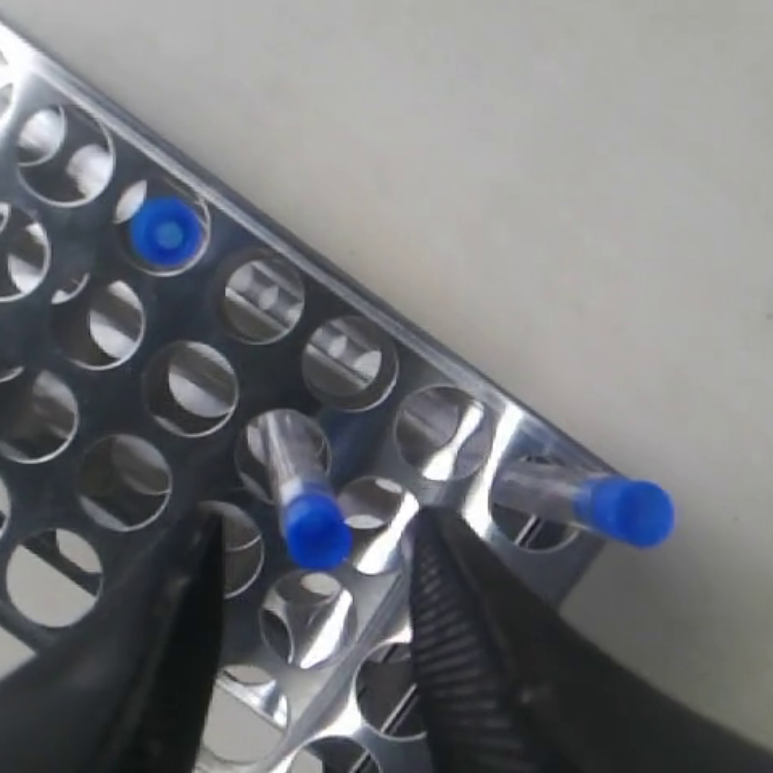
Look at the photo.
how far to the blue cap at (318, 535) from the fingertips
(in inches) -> The distance separating the blue cap at (318, 535) from the fingertips is 1.0 inches.
